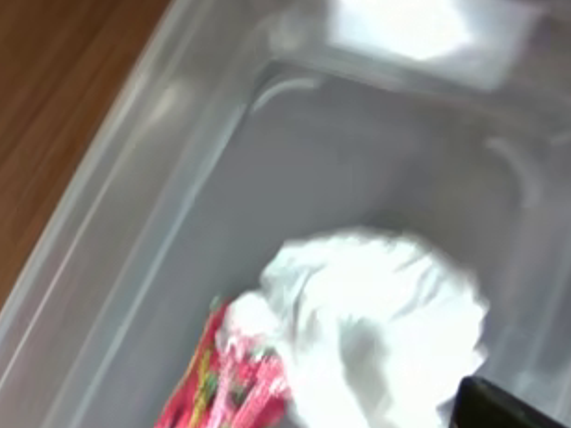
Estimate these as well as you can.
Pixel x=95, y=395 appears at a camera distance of 0.298 m.
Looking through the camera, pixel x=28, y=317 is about 0.221 m away.
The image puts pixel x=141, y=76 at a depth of 0.234 m.
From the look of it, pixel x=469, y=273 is 0.302 m from the camera.
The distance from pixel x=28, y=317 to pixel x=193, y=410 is 0.091 m.
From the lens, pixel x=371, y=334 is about 0.265 m away.
